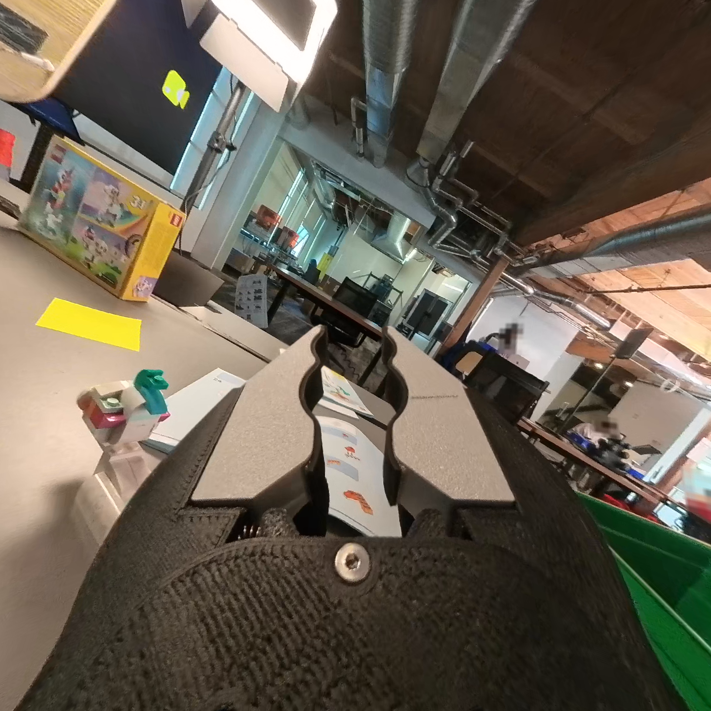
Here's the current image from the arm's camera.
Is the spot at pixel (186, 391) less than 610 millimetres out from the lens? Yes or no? yes
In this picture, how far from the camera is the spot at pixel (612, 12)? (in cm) I'd estimate 209.9 centimetres.
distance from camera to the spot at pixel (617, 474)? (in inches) 108.9 inches or so.
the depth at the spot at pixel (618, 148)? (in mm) About 2989 millimetres from the camera.
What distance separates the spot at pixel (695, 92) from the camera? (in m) It's 2.276 metres away.
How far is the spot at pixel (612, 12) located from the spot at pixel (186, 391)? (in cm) Close to 362.9 centimetres.
